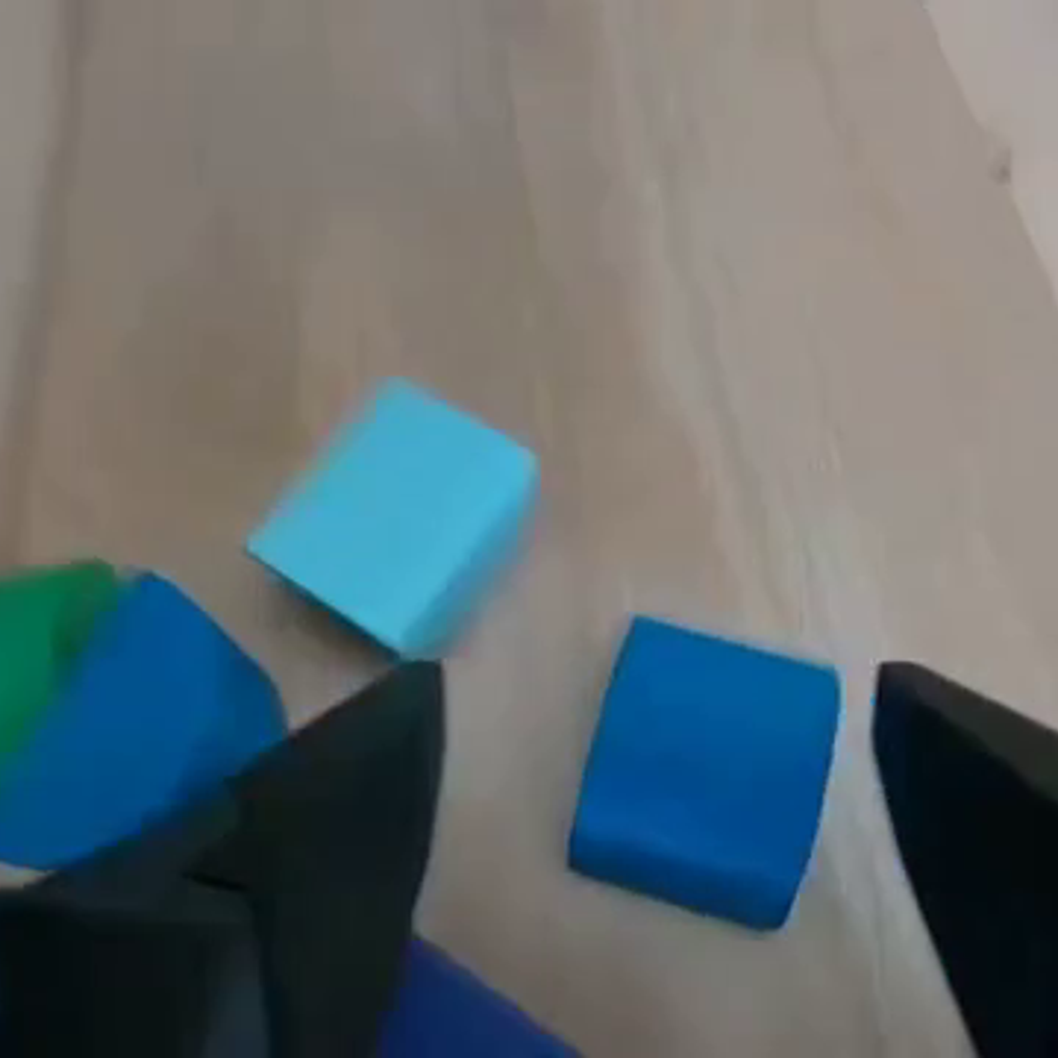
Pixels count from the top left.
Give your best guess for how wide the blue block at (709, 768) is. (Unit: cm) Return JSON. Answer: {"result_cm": 3.1}
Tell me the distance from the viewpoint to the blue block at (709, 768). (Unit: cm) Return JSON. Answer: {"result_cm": 12.7}
